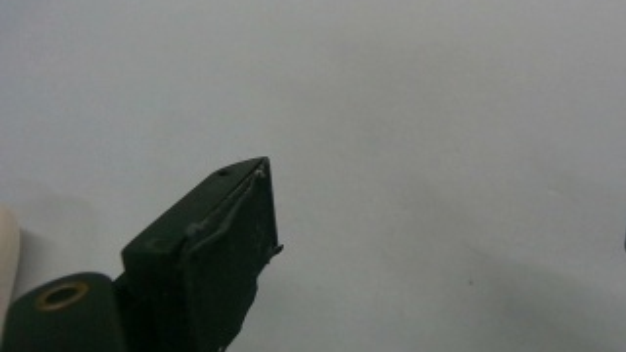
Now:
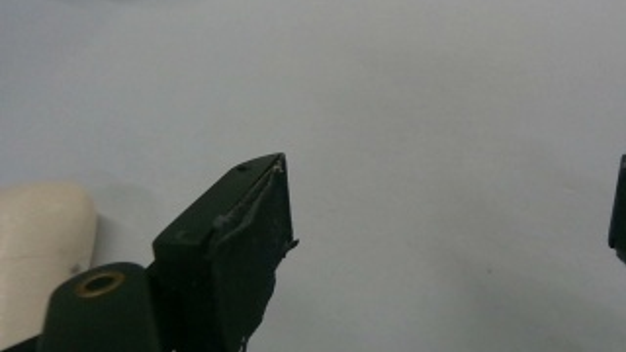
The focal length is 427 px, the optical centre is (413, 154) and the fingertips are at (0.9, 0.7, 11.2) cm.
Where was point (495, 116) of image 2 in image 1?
[479, 116]
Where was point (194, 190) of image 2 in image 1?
[141, 200]
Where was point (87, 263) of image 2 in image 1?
[11, 284]
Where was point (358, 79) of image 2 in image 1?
[328, 76]
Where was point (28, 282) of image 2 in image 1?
out of view
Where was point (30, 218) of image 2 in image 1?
out of view
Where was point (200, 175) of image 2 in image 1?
[148, 183]
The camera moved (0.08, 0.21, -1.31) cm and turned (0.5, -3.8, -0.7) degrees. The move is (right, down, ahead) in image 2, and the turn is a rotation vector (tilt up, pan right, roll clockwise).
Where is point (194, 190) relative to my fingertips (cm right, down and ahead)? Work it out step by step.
In image 1: (141, 200)
Lens distortion: small
Corrected for the turn = (141, 200) rotated by (-0.5, 3.8, 0.7) degrees = (178, 199)
Shift in x = 178 - 194 = -16 px
Pixels from centre = 178 - 413 = -235 px
Depth = (focal length * move right - pixels from centre * move ahead) / shift = (427 * 0.08 - (-235) * (-1.31)) / (-16) = (34.16 - 307.85) / (-16) = -273.69 / (-16) = 17.1 cm
Right of the camera = (x - centre x) * depth / focal length = (194 - 413) * 17.1 / 427 = -8.8 cm
Down from the camera = (y - centre y) * depth / focal length = (190 - 154) * 17.1 / 427 = 1.4 cm
Offset = (right, down, depth) - fingertips = (-8.8, 1.4, 17.1) - (0.9, 0.7, 11.2) = (-9.7, 0.7, 5.9) cm
Would closing now pinch that exact spot? no
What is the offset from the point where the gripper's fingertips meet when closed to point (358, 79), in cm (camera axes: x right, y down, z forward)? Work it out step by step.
In image 1: (328, 76)
Lens distortion: small
Corrected for the turn = (328, 76) rotated by (-0.5, 3.8, 0.7) degrees = (358, 80)
Shift in y = 80 - 79 = 1 px, too small to triangulate
Depth by eye: about 19.3 cm
Right of the camera = (x - centre x) * depth / focal length = (358 - 413) * 19.3 / 427 = -2.5 cm
Down from the camera = (y - centre y) * depth / focal length = (79 - 154) * 19.3 / 427 = -3.4 cm
Offset = (right, down, depth) - fingertips = (-2.5, -3.4, 19.3) - (0.9, 0.7, 11.2) = (-3.4, -4.1, 8.1) cm
Would closing now pinch that exact spot? no
